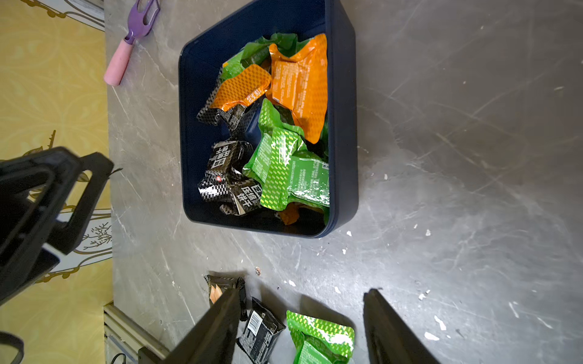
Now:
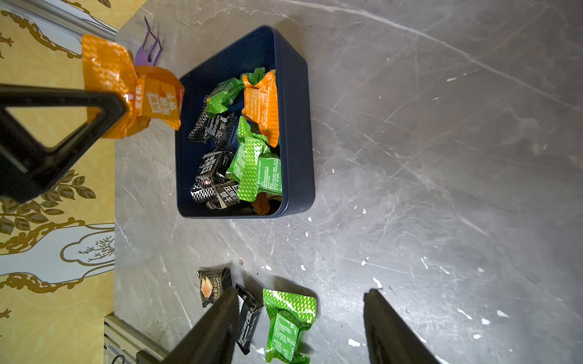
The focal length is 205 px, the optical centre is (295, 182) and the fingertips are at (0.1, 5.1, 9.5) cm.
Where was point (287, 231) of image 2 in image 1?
[318, 244]
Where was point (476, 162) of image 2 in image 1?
out of view
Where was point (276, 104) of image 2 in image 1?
[321, 84]
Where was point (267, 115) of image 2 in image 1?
[305, 99]
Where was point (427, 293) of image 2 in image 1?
[514, 347]
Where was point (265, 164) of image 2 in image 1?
[300, 166]
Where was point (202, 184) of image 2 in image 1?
[213, 180]
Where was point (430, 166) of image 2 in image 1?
[536, 183]
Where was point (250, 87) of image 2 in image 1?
[282, 60]
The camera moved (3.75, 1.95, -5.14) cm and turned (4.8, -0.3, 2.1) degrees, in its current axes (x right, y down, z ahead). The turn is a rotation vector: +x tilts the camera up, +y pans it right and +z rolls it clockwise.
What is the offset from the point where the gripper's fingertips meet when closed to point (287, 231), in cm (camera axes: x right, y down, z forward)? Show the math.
In image 1: (318, 244)
Lens distortion: small
With the camera's turn undone = (318, 244) rotated by (-4.8, 0.3, -2.1) degrees = (322, 262)
Parallax in x = 322 - 287 = 35 px
Pixels from centre = 322 - 295 = 27 px
Depth = (focal length × move right - pixels from centre × move ahead) / parallax = (205 × 3.75 - 27 × (-5.14)) / 35 = (768.75 - (-138.78)) / 35 = 907.53 / 35 = 25.9 cm
Right of the camera ≈ -1.1 cm
Down from the camera ≈ 5.7 cm
Offset = (right, down, depth) - fingertips = (-1.1, 5.7, 25.9) - (0.1, 5.1, 9.5) = (-1.2, 0.6, 16.4) cm
Between the fingers? no
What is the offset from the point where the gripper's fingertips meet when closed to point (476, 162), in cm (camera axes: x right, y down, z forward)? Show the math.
In image 1: out of view, so can't triangulate
Depth ≈ 16.7 cm
Right of the camera = (x - centre x) × depth / focal length = (476 - 295) × 16.7 / 205 = 14.7 cm
Down from the camera = (y - centre y) × depth / focal length = (162 - 182) × 16.7 / 205 = -1.6 cm
Offset = (right, down, depth) - fingertips = (14.7, -1.6, 16.7) - (0.1, 5.1, 9.5) = (14.6, -6.7, 7.2) cm
Between the fingers? no
